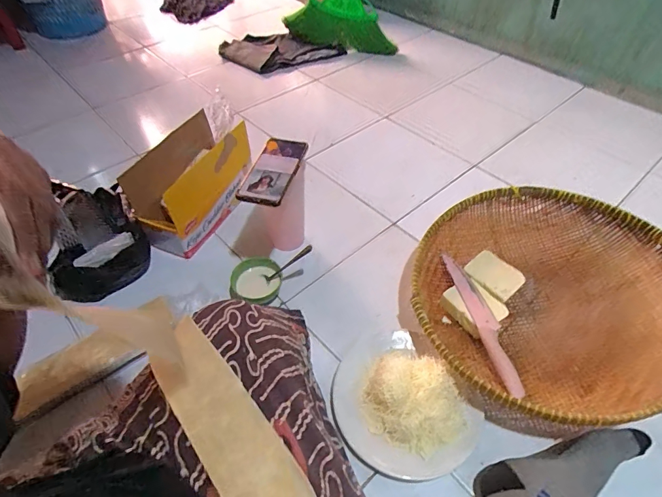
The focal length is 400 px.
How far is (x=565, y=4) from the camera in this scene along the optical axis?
1.163m

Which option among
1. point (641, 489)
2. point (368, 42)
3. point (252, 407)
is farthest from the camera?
point (368, 42)

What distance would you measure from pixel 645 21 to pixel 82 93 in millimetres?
1771

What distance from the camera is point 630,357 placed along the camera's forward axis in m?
0.617

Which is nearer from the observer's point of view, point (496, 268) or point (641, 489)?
point (641, 489)

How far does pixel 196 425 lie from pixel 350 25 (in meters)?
1.352

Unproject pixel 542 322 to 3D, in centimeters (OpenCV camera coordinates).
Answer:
(37.7, 13.1, 70.5)

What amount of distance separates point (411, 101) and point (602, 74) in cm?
59.0

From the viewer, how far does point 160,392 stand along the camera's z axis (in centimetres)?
44.5

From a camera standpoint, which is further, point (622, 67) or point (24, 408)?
point (622, 67)

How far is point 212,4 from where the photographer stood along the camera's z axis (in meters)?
1.752

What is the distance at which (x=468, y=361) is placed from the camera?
0.636 metres

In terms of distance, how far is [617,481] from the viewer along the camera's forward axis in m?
0.534

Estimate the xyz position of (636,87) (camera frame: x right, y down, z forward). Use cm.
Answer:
(89.2, -47.0, 115.5)

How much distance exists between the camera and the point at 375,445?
1.902 ft

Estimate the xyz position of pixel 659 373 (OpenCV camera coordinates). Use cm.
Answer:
(48.2, 18.4, 58.1)

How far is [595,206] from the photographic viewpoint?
0.743 meters

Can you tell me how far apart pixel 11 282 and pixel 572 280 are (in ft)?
2.707

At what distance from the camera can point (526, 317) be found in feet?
2.338

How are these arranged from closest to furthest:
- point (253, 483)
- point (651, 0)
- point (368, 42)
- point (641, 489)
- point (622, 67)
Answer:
point (253, 483), point (641, 489), point (651, 0), point (622, 67), point (368, 42)

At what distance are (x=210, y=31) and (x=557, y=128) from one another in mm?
1391

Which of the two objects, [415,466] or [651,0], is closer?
[415,466]

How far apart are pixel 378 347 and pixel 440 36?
127.0 cm
